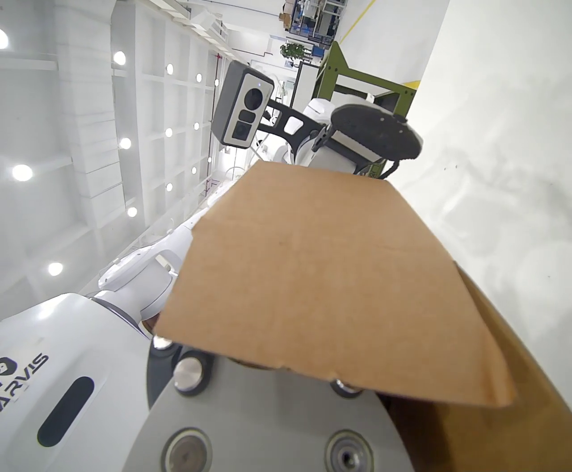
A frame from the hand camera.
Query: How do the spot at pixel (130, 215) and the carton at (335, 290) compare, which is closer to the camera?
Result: carton at (335, 290)
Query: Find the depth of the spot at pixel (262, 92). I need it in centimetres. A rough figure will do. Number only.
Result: 18
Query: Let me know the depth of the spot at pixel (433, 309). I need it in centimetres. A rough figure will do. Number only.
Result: 7
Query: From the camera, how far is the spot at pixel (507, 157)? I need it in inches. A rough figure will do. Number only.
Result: 9
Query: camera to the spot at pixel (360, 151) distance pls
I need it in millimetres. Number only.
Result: 154
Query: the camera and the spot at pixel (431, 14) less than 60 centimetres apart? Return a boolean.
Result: False
